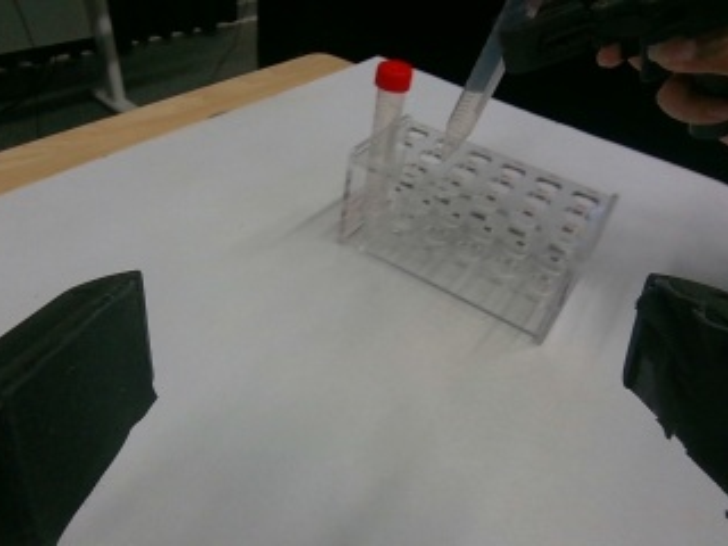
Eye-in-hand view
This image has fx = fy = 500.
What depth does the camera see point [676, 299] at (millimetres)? Close to 78 mm.
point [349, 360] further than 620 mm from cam No
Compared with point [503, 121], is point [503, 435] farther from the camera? No
